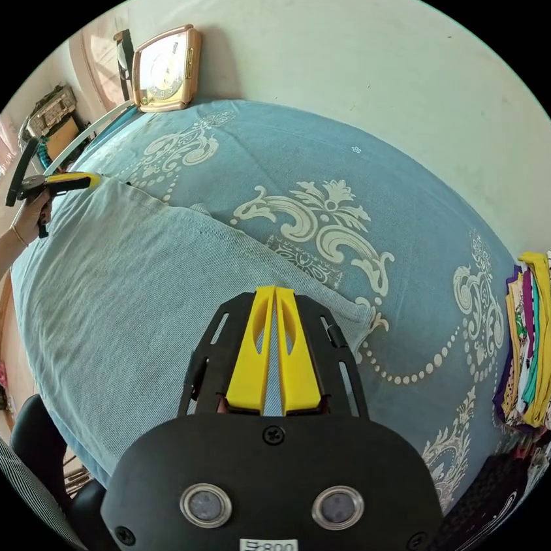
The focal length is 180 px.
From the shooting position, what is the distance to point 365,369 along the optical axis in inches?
6.87

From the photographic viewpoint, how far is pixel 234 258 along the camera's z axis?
0.205m

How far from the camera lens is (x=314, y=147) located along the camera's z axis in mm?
317

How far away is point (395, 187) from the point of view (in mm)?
286

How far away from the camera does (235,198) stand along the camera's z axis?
26.0cm

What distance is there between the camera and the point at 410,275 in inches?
8.70

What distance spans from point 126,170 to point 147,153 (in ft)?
0.224

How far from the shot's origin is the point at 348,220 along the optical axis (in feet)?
0.817

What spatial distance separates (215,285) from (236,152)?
10.73 inches

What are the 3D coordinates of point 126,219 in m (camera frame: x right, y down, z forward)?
(-0.243, -0.101, 0.236)

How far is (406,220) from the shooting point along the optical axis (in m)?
0.257

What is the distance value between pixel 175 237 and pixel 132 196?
0.161 meters

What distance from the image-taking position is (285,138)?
1.074 ft

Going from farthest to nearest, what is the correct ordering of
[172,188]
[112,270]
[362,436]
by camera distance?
[172,188]
[112,270]
[362,436]

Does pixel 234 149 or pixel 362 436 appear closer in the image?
pixel 362 436

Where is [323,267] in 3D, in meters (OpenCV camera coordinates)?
(0.058, -0.010, 0.220)

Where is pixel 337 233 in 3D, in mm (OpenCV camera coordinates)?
(83, -58, 239)

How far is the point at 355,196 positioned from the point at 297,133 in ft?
0.690

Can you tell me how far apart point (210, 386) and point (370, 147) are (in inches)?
19.52

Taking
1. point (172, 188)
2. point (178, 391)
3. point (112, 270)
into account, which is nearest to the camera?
point (178, 391)

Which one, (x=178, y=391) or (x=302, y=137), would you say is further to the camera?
(x=302, y=137)

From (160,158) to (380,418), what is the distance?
23.46 inches

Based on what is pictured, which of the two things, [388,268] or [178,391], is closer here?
[178,391]
